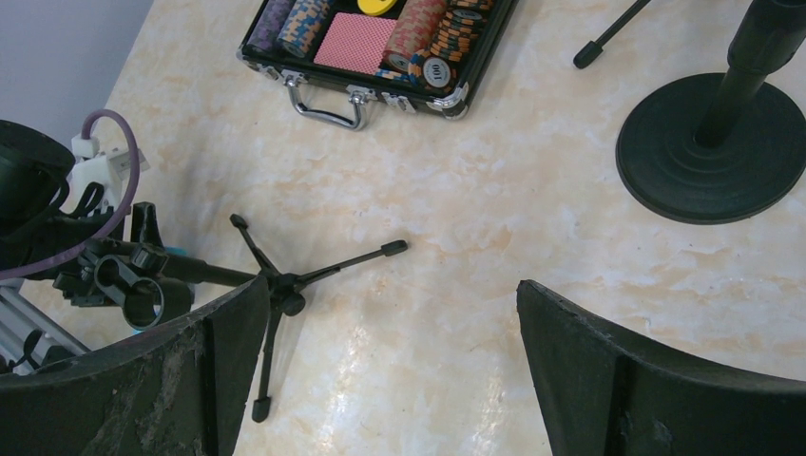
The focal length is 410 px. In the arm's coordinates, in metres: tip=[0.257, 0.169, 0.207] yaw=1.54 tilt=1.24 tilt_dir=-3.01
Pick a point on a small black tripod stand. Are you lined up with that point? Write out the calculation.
Small black tripod stand: pixel (286, 284)
Where the gripper would land, going straight down: (500, 333)
Error right in the picture ~ -0.178 m
Error up in the picture ~ 0.045 m
Picture right, in the arm's axes = (cos(yaw), sin(yaw)) = (cos(1.54), sin(1.54)) = (0.031, 1.000)
Picture up, in the arm's axes = (-sin(yaw), cos(yaw)) = (-1.000, 0.031)
Move = error right * picture right + error up * picture up = -0.178 * (0.031, 1.000) + 0.045 * (-1.000, 0.031) = (-0.051, -0.177) m
Target = tip + move = (0.257, 0.169) + (-0.051, -0.177) = (0.206, -0.008) m
Length of the move = sqrt((-0.051)**2 + (-0.177)**2) = 0.184 m
Lined up (within 0.02 m)? 0.184 >= 0.02, so no
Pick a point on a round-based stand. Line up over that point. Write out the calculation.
Round-based stand: pixel (706, 185)
Where the gripper would land, going straight down: (500, 333)
Error right in the picture ~ 0.148 m
Error up in the picture ~ 0.089 m
Picture right, in the arm's axes = (cos(yaw), sin(yaw)) = (cos(1.54), sin(1.54)) = (0.031, 1.000)
Picture up, in the arm's axes = (-sin(yaw), cos(yaw)) = (-1.000, 0.031)
Move = error right * picture right + error up * picture up = 0.148 * (0.031, 1.000) + 0.089 * (-1.000, 0.031) = (-0.084, 0.151) m
Target = tip + move = (0.257, 0.169) + (-0.084, 0.151) = (0.173, 0.320) m
Length of the move = sqrt((-0.084)**2 + 0.151**2) = 0.173 m
Already lined up (within 0.02 m)? 0.173 >= 0.02, so no
